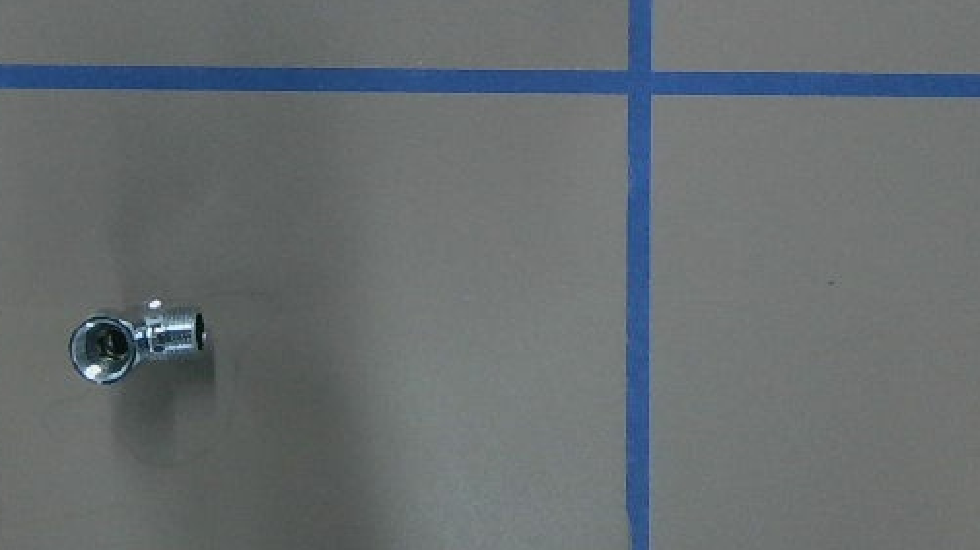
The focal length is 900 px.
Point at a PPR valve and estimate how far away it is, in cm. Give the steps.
Position in the image: (111, 343)
Edge pixels: (70, 358), (202, 317)
Size in pixels = √((202 − 70)² + (358 − 317)²) = 138 px
True size ≈ 4.8 cm
Depth = focal length × true size ÷ size in pixels = 900 × 4.8 ÷ 138 = 31.3 cm
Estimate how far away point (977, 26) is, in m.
0.383
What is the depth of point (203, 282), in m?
0.378
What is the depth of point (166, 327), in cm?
34.1
